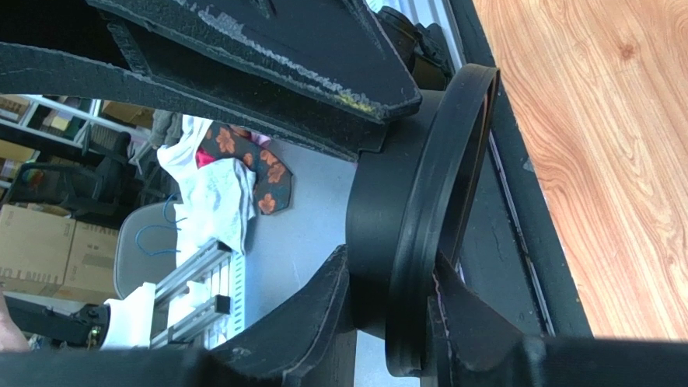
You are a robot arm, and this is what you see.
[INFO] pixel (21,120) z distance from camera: 410 cm
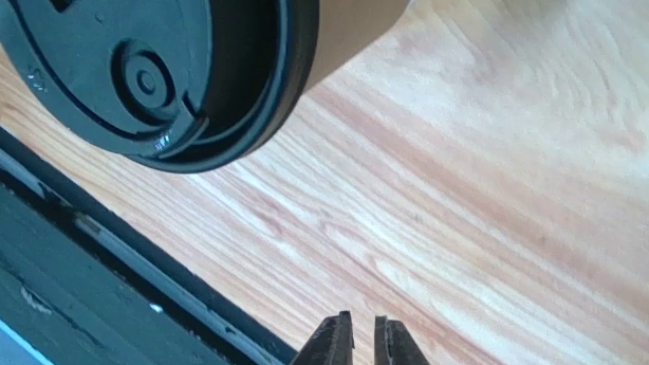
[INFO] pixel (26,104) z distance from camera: 36 cm
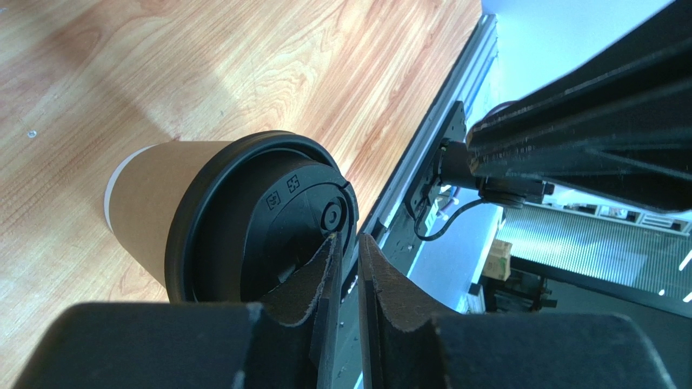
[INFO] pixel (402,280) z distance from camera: 9 cm
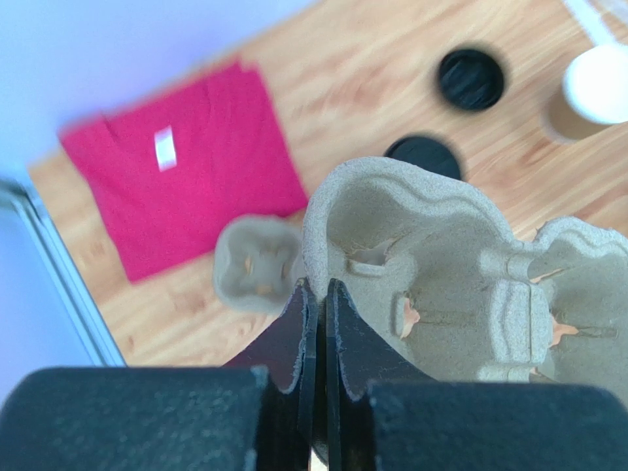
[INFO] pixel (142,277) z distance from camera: 53 cm
